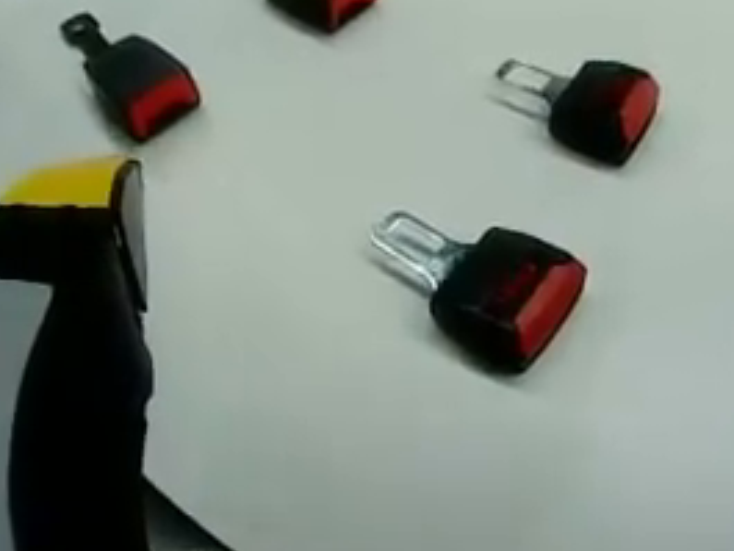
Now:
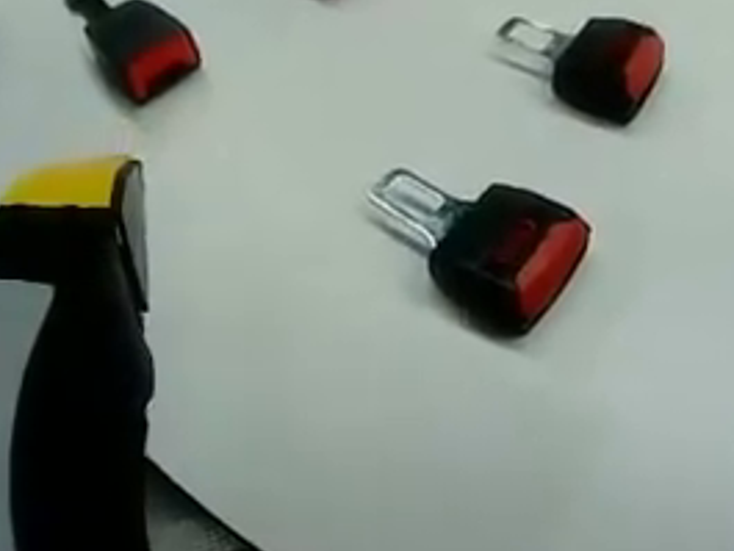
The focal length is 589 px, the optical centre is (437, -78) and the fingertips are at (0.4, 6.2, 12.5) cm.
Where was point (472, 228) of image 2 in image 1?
[472, 271]
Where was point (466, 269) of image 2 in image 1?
[467, 311]
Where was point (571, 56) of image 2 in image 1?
[568, 98]
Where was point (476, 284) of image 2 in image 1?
[476, 324]
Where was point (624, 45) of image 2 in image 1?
[620, 88]
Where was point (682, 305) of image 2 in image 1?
[676, 340]
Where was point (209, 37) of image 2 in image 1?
[207, 75]
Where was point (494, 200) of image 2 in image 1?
[493, 243]
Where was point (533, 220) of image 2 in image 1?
[532, 263]
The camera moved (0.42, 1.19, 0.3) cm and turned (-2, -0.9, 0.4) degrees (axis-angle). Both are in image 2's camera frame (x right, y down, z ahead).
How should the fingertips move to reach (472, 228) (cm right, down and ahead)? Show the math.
Match in image 1: (472, 271)
Lens distortion: too large to triangulate
Estimated depth ~ 19.7 cm
Right of the camera ~ 1.3 cm
Down from the camera ~ 11.4 cm
From the fingertips = (right, down, depth) - fingertips = (1.3, 11.4, 19.7) - (0.4, 6.2, 12.5) = (0.9, 5.2, 7.2) cm
Would closing now pinch that exact spot? no
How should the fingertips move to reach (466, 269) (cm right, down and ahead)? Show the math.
Match in image 1: (467, 311)
Lens distortion: too large to triangulate
Estimated depth ~ 18.2 cm
Right of the camera ~ 1.0 cm
Down from the camera ~ 12.3 cm
From the fingertips = (right, down, depth) - fingertips = (1.0, 12.3, 18.2) - (0.4, 6.2, 12.5) = (0.6, 6.1, 5.7) cm
Would closing now pinch that exact spot? no
